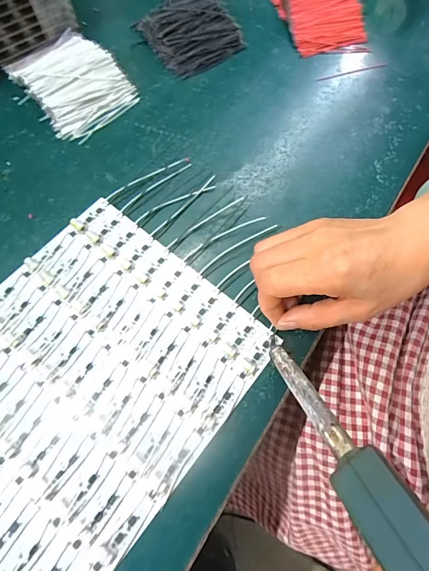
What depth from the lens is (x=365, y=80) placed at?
0.354 meters

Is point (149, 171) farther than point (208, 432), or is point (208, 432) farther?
point (149, 171)

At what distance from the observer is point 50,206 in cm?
31.5

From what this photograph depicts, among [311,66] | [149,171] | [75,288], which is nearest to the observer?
[75,288]

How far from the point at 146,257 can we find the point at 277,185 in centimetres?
13.4

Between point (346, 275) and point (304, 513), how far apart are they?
256 millimetres

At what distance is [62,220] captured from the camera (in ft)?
1.008

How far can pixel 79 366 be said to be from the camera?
268 millimetres

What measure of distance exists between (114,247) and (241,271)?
0.106 metres

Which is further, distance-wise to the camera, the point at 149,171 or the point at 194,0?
the point at 194,0

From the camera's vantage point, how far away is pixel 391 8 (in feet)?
1.445

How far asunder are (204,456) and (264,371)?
69 millimetres

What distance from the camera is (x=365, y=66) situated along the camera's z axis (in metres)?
0.359

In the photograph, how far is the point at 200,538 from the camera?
236 millimetres

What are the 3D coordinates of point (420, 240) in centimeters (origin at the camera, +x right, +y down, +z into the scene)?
(13.4, -2.9, 21.7)

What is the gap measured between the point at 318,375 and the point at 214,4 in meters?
0.417

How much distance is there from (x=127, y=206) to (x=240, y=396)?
18.2cm

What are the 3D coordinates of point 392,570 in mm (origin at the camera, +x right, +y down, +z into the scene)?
(68, 107, 138)

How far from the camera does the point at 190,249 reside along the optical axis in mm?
297

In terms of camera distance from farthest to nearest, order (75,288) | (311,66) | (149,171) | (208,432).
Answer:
(311,66) → (149,171) → (75,288) → (208,432)

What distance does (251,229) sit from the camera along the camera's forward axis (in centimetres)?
29.8

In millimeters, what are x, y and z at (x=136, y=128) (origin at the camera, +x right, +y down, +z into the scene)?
(-76, -156, 344)
